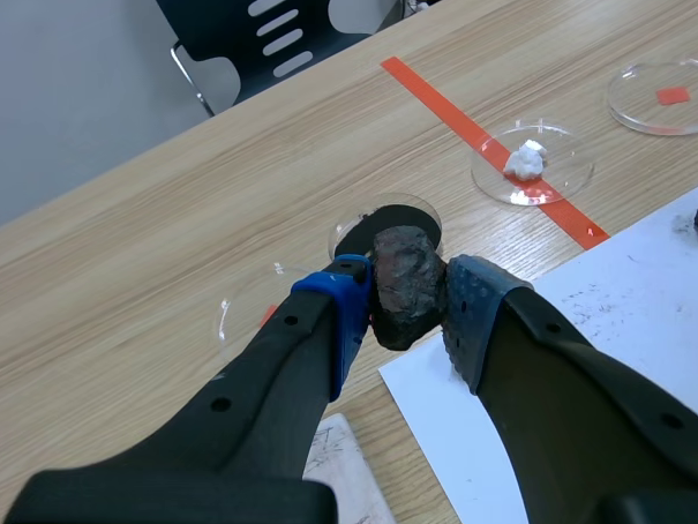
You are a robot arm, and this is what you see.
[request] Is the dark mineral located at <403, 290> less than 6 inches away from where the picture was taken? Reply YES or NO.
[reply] YES
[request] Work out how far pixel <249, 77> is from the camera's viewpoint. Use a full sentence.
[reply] The z-distance from the camera to pixel <249, 77> is 42.6 inches.
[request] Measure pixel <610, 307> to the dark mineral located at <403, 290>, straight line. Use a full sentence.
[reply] The estimated distance from the dark mineral located at <403, 290> to pixel <610, 307> is 8.2 inches.
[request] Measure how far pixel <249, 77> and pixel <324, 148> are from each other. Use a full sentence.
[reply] In the real scene, pixel <249, 77> and pixel <324, 148> are separated by 29.6 inches, point to point.
